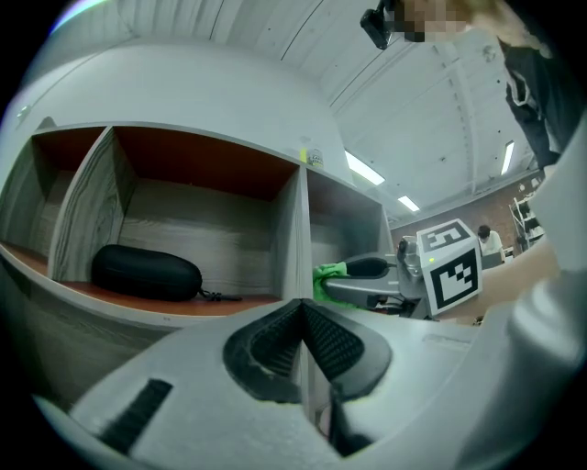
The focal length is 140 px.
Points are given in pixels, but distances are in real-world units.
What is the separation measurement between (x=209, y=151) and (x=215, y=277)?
0.205 meters

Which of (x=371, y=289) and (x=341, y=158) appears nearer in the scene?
(x=371, y=289)

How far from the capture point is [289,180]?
23.7cm

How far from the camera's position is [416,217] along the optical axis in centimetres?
370.0

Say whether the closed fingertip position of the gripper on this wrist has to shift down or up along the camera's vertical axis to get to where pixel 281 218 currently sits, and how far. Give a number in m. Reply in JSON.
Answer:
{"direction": "up", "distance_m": 0.080}

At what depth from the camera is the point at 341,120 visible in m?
1.352

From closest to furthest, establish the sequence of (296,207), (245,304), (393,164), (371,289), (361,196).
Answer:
(371,289) → (245,304) → (296,207) → (361,196) → (393,164)

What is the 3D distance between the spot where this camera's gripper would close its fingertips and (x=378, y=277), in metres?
0.102

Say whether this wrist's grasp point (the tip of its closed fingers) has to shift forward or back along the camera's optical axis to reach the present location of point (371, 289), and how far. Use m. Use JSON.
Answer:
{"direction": "forward", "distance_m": 0.030}

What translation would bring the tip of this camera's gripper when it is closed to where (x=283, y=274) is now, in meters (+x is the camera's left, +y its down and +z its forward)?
(0.026, 0.010, 0.100)

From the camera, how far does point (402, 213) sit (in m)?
3.727

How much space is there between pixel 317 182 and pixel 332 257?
0.677ft

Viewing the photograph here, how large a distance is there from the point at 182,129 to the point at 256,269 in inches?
10.01

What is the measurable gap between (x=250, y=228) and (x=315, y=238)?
0.166 meters

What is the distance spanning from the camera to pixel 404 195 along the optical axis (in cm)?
279.7

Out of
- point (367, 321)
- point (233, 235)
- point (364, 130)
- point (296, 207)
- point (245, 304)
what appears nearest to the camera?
point (367, 321)

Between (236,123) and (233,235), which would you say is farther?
(236,123)

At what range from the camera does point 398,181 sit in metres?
2.360

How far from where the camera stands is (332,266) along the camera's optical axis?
19.0cm

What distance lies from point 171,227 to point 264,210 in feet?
0.621

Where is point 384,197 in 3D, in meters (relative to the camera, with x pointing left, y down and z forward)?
(-2.161, -0.862, 2.979)

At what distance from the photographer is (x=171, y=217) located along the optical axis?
0.203m

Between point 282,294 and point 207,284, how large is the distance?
0.130m

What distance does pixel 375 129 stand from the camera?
4.609ft

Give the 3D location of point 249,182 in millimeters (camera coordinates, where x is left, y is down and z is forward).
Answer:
(85, -95, 243)

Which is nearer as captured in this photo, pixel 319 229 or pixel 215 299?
pixel 215 299

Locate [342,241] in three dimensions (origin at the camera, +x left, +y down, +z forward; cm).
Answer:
(-13.9, 2.6, 40.0)
